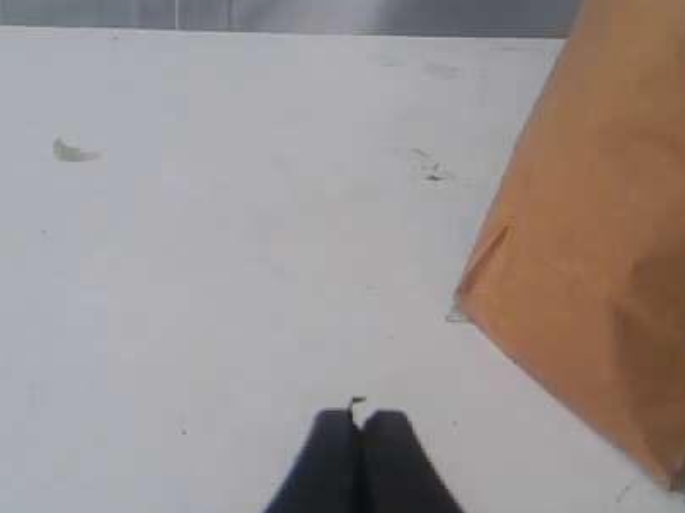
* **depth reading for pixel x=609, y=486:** 34 cm
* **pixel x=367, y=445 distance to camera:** 10 cm
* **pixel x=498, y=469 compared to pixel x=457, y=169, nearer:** pixel x=498, y=469
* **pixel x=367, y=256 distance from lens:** 46 cm
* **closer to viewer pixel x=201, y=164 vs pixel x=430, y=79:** pixel x=201, y=164
